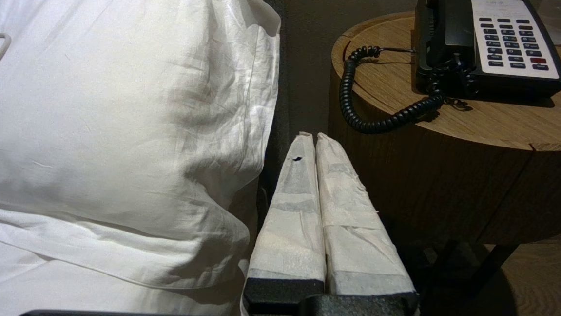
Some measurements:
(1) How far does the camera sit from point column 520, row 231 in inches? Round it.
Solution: 15
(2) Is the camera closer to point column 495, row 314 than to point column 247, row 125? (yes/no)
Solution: no
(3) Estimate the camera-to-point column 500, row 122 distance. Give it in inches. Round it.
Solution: 13
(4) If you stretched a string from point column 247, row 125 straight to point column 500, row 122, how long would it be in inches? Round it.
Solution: 11
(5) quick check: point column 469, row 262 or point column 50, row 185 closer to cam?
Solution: point column 50, row 185
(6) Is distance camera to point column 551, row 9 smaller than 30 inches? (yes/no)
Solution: yes
